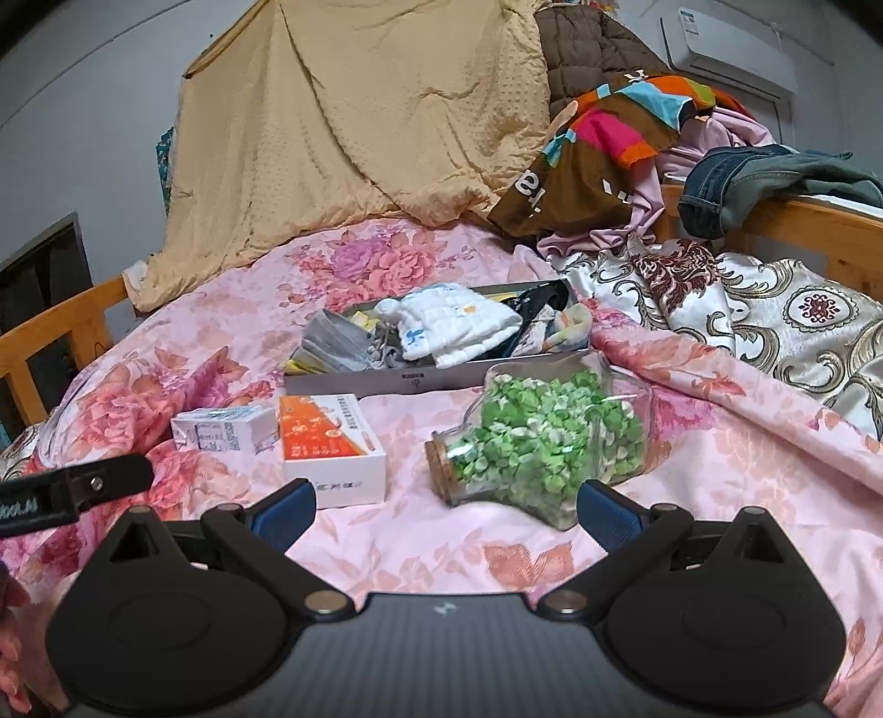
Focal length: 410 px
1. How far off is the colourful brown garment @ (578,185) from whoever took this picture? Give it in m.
About 0.653 meters.
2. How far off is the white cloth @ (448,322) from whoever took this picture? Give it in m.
About 0.415 meters.
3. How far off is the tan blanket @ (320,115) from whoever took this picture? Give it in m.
About 0.976 meters.
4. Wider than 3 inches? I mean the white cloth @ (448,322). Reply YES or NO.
YES.
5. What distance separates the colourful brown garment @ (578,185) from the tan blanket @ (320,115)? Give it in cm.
They're about 81.2 centimeters apart.
